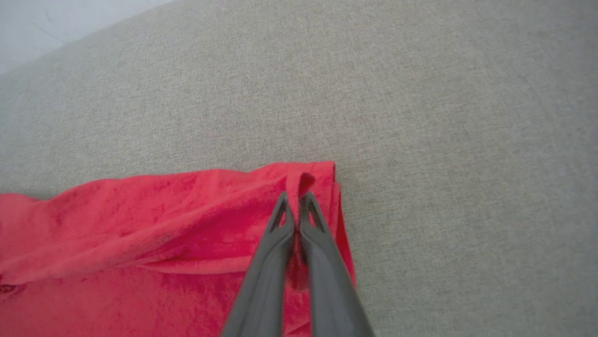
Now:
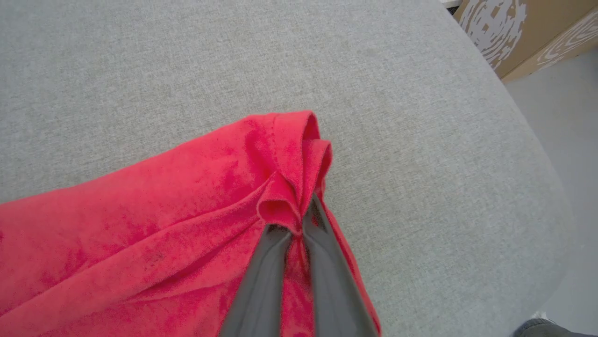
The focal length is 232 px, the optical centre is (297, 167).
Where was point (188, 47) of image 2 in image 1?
[363, 32]
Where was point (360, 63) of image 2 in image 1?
[532, 44]
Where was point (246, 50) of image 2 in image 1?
[416, 33]
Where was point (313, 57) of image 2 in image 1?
[482, 38]
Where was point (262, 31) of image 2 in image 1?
[429, 17]
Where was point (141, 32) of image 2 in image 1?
[323, 22]
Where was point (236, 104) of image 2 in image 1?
[411, 77]
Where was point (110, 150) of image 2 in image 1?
[308, 109]
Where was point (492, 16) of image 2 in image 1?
out of view
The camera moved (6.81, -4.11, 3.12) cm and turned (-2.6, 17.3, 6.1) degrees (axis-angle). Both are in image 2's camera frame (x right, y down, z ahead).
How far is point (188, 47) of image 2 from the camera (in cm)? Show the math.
Match in image 1: (363, 32)
Lens distortion: small
Corrected for the turn = (363, 32) rotated by (2.6, -17.3, -6.1) degrees = (277, 19)
Parallax in x = 277 - 188 = 89 px
Pixels from centre = 277 - 297 = -20 px
Depth = (focal length * move right - pixels from centre * move ahead) / parallax = (232 * 6.81 - (-20) * 3.12) / 89 = (1579.92 - (-62.4)) / 89 = 1642.32 / 89 = 18.5 cm
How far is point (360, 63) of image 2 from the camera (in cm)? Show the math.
Match in image 1: (532, 44)
Lens distortion: too large to triangulate
Depth by eye ≈ 18.9 cm
